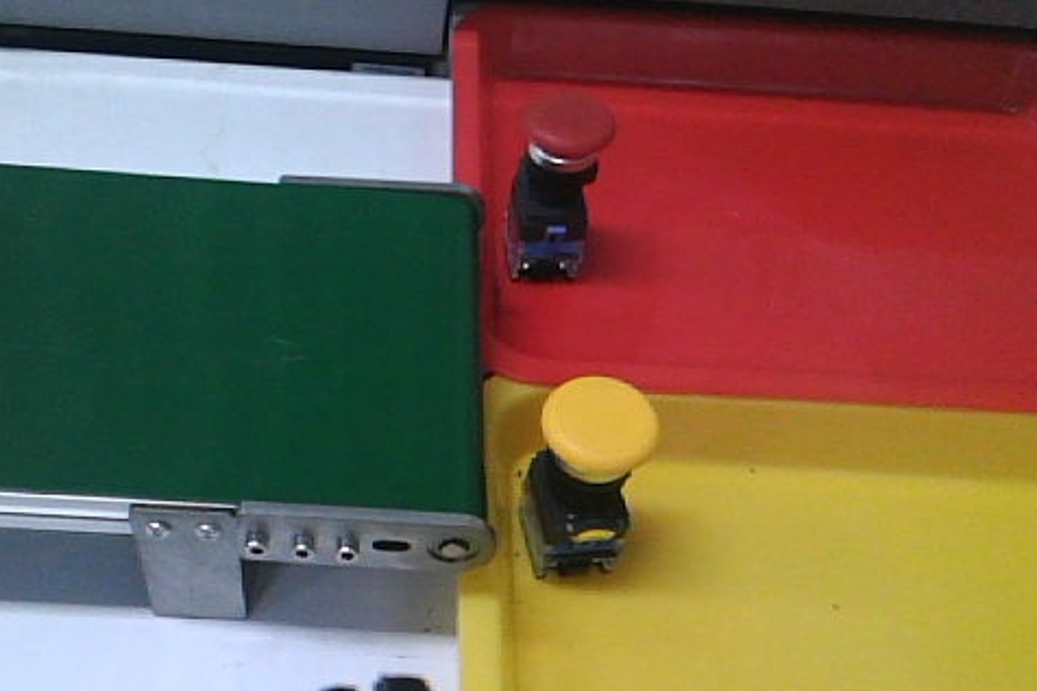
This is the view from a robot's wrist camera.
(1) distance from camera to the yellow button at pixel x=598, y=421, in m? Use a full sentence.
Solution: The distance from the camera to the yellow button at pixel x=598, y=421 is 0.342 m.
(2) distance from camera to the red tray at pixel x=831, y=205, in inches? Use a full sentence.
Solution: From the lens, the red tray at pixel x=831, y=205 is about 20.5 in away.
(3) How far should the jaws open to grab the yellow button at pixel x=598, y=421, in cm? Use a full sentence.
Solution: The yellow button at pixel x=598, y=421 has a width of 3.6 cm.
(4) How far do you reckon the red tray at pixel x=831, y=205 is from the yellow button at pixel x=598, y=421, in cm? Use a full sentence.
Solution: Taking depth into account, the red tray at pixel x=831, y=205 and the yellow button at pixel x=598, y=421 are 25.8 cm apart.
